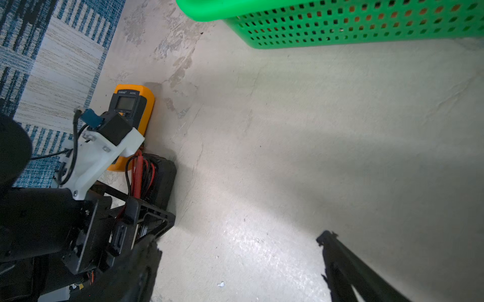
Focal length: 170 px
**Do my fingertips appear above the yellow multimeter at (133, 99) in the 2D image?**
no

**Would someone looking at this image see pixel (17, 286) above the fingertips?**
no

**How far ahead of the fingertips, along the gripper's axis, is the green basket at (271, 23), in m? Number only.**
0.138

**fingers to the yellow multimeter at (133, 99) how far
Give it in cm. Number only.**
29.9

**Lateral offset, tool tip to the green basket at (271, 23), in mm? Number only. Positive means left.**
-30

